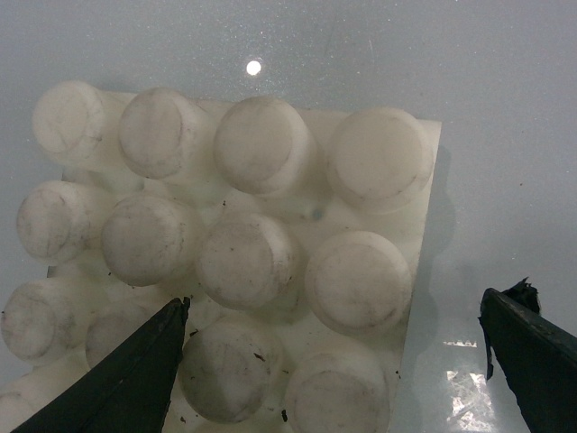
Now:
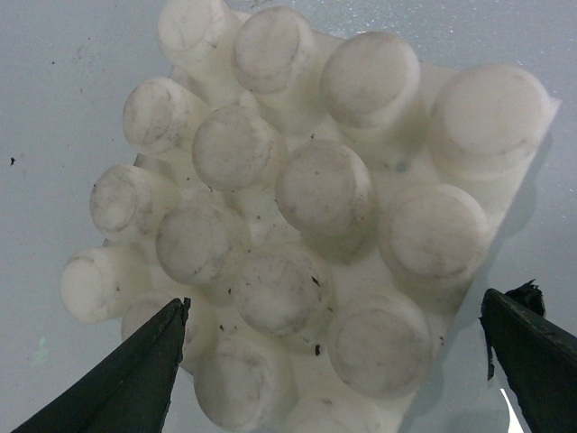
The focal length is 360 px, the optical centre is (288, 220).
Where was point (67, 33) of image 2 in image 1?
out of view
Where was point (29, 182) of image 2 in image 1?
out of view
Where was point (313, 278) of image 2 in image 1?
moved
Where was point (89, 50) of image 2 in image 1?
out of view
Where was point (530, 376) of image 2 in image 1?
on the gripper
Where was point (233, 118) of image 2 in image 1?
moved
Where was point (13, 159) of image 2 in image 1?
out of view
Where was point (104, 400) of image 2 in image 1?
on the gripper
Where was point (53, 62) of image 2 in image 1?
out of view
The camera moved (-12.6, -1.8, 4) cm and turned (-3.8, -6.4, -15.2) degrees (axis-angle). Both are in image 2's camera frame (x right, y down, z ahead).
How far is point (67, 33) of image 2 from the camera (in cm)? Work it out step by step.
In image 1: out of view, so can't triangulate
Depth by eye ≈ 17.9 cm
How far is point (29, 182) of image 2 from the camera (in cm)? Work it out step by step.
In image 1: out of view, so can't triangulate
Depth by eye ≈ 18.4 cm
